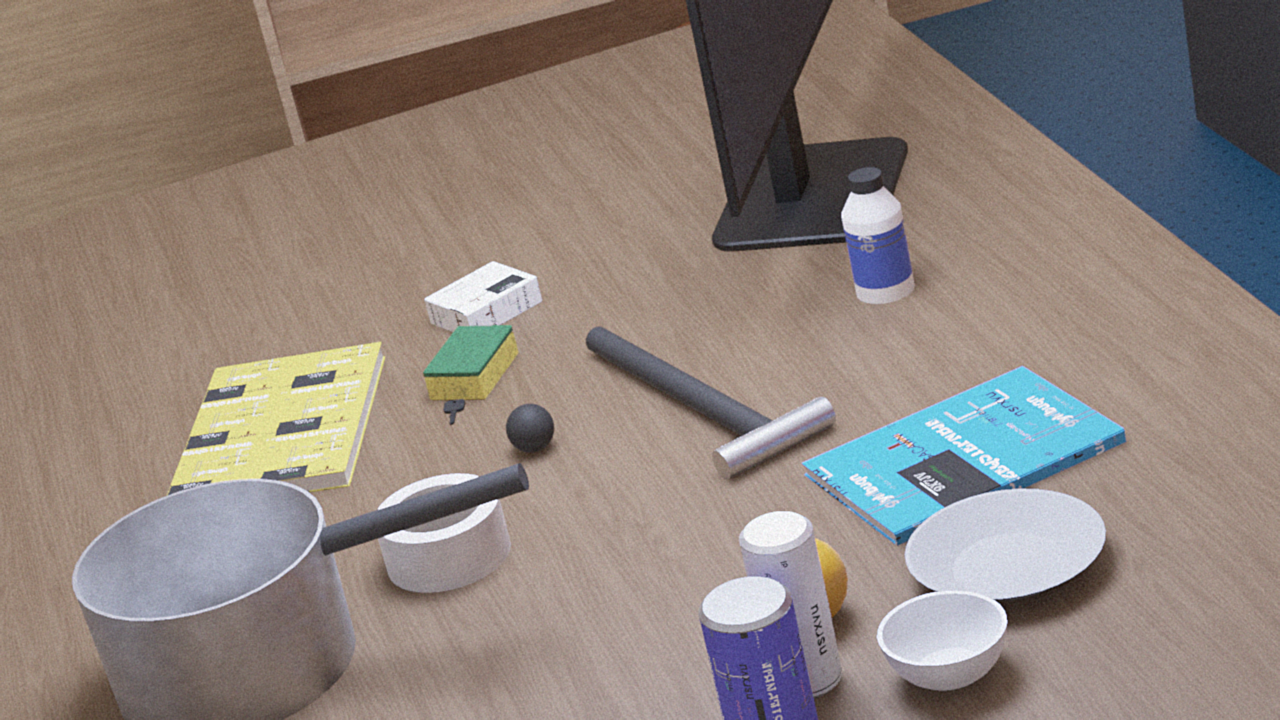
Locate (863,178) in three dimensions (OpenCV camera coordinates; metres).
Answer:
(0.201, -0.163, 2.521)

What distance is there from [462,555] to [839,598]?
1.107ft

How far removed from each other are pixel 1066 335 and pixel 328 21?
1.563 m

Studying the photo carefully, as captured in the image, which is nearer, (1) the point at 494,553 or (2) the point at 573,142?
(1) the point at 494,553

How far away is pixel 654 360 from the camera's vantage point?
8.186 feet

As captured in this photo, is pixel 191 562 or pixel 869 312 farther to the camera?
pixel 869 312

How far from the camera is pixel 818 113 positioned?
2.974 m

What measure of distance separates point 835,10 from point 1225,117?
109.8cm

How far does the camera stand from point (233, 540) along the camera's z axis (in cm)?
228.7

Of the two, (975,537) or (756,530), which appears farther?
(975,537)

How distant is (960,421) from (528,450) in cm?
38.0

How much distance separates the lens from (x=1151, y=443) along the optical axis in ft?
7.379

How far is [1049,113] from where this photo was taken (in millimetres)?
4365

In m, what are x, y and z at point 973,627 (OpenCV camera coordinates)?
(0.243, 0.195, 2.042)

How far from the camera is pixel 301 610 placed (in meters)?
2.136

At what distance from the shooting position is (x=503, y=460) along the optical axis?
2443mm

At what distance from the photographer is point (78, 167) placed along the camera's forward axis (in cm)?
464.6
